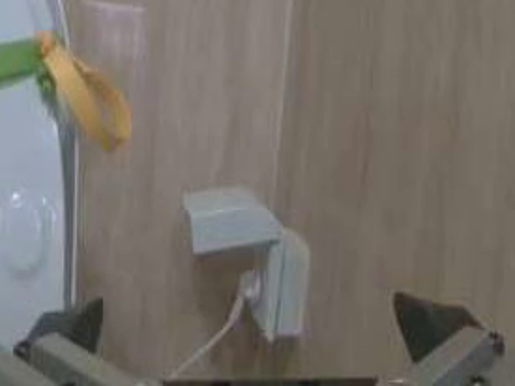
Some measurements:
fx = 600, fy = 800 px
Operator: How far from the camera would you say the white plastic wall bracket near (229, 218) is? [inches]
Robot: 29.9in.
